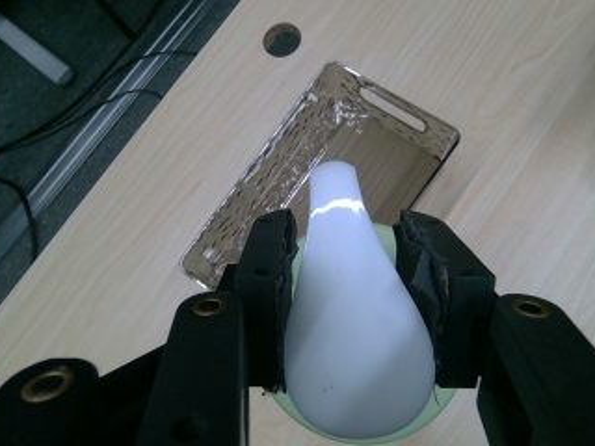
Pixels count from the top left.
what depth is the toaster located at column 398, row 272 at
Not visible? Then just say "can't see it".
can't see it
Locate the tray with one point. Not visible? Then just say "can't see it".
column 382, row 131
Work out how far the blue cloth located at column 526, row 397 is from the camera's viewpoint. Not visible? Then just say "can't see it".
can't see it
